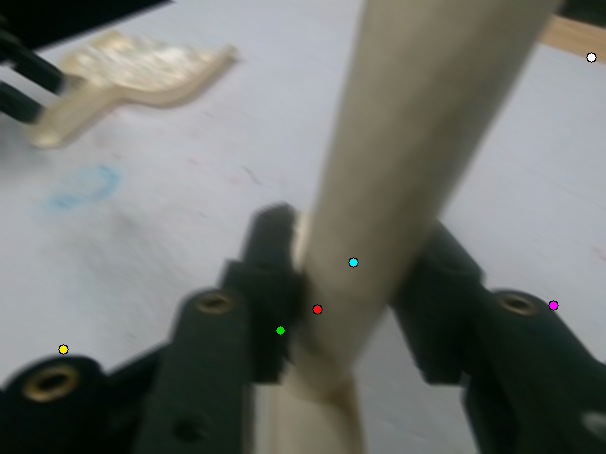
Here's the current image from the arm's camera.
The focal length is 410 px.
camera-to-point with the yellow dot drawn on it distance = 22.7 cm
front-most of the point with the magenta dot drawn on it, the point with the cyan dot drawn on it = The point with the cyan dot drawn on it
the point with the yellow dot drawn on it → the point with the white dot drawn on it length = 48.1 cm
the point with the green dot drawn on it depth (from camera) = 7.8 cm
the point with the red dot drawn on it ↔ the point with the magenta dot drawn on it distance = 17.2 cm
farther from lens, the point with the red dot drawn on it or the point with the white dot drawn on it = The point with the white dot drawn on it
